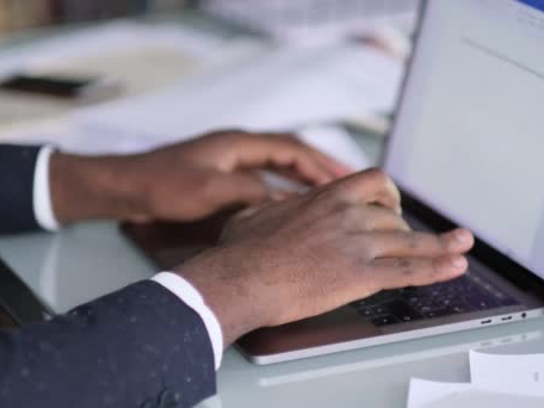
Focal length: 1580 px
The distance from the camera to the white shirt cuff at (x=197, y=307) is 45 in.
